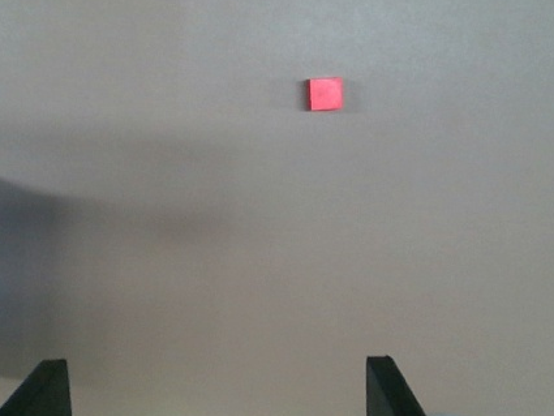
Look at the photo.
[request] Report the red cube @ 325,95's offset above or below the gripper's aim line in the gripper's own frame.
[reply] up by 11.0 cm
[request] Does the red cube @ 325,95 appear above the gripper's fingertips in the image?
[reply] yes
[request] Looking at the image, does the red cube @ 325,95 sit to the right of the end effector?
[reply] yes
